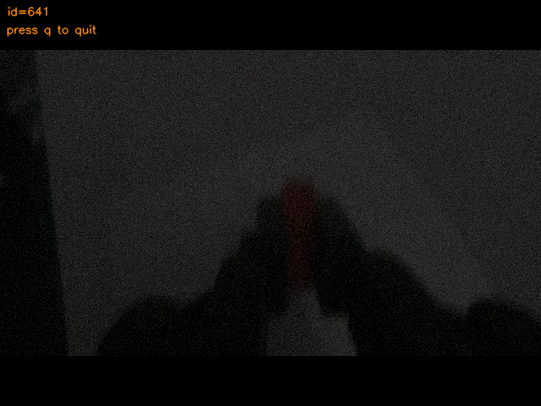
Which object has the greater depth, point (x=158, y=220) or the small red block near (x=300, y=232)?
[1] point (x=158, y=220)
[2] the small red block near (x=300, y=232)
1
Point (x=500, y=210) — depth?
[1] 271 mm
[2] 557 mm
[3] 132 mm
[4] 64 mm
3
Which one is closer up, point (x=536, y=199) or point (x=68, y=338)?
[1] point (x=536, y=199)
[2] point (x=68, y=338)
2
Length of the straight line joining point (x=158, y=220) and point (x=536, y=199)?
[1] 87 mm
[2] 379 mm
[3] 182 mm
3
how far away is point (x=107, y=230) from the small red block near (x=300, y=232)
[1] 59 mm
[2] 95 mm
2
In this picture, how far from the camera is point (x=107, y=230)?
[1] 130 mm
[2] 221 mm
1
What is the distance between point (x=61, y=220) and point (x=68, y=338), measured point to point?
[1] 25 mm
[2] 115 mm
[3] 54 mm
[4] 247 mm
3
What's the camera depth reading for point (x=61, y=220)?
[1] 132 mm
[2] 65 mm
1
